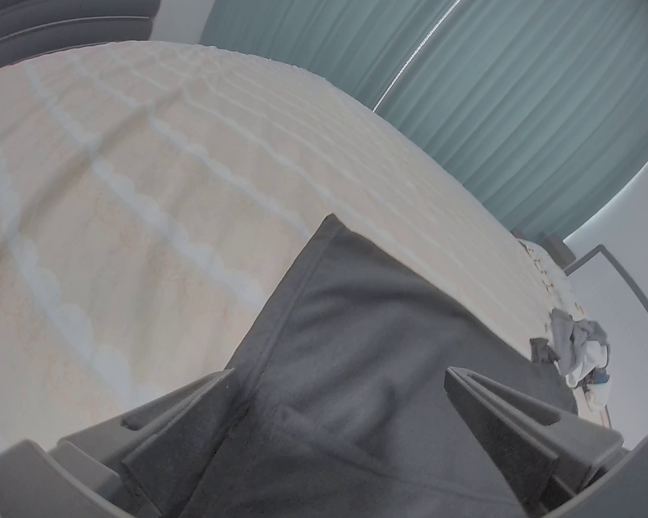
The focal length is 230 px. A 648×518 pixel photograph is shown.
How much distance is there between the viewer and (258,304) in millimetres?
126

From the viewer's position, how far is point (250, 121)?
26.2 centimetres

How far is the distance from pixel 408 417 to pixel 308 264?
0.397 feet

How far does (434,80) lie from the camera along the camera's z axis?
1.028m

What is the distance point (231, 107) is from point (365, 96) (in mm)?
1310

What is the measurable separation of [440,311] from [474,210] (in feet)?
2.236

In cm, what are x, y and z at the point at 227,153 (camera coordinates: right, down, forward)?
(-9.3, -10.0, 19.7)

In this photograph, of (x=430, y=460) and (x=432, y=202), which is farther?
(x=432, y=202)

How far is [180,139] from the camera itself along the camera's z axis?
0.177 meters

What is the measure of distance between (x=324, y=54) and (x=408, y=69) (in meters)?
0.534

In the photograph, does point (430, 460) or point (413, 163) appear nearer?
point (430, 460)

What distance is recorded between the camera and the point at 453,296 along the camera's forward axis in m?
0.244

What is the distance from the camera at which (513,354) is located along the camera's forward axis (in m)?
0.230

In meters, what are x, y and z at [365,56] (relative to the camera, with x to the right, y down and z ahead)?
(0.230, -1.227, 1.078)

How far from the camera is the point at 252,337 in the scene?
110 millimetres

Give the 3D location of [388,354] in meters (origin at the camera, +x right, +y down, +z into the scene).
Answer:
(0.042, 0.064, 0.141)

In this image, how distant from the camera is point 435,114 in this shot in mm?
1142

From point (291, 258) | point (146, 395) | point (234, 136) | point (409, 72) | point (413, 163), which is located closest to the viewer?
point (146, 395)

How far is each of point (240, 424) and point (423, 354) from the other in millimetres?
135

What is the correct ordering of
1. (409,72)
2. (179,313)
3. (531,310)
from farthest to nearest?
(409,72), (531,310), (179,313)

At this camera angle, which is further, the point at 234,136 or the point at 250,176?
the point at 234,136

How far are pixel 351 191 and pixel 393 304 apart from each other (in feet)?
0.515

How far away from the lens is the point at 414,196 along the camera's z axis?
15.66 inches
